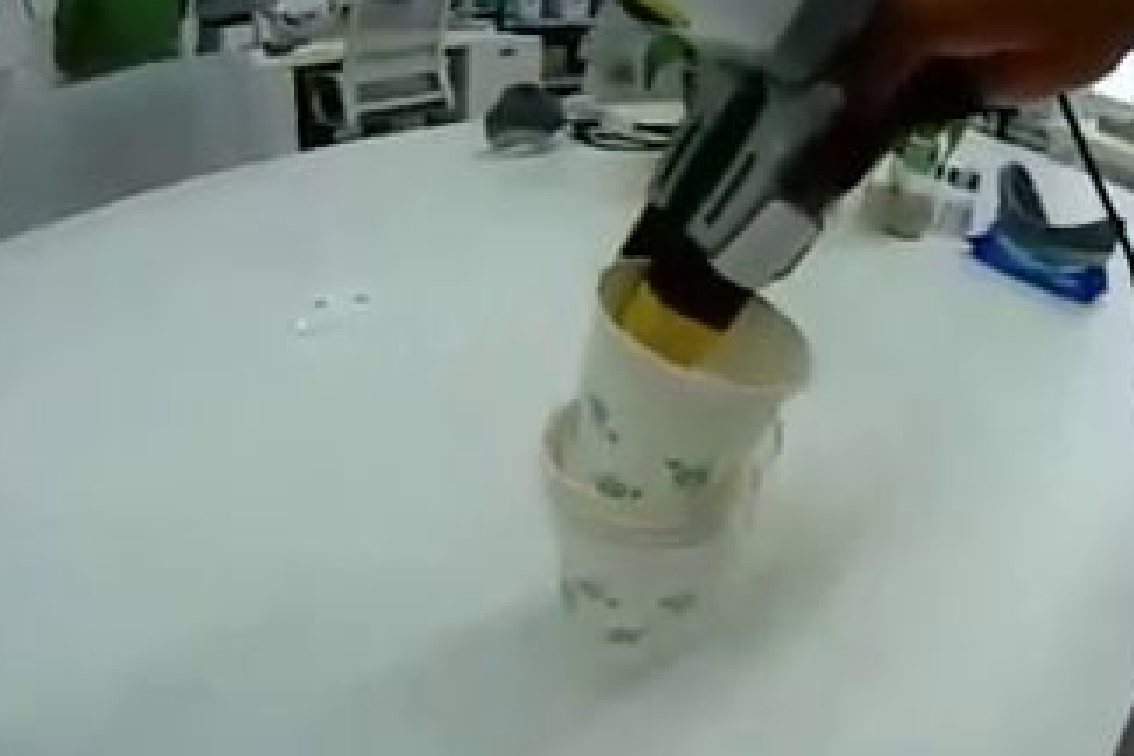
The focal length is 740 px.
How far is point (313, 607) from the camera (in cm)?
31.9
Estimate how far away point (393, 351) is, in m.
0.51
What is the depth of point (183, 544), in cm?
34.0
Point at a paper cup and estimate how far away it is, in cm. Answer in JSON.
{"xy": [659, 435], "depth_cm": 23.8}
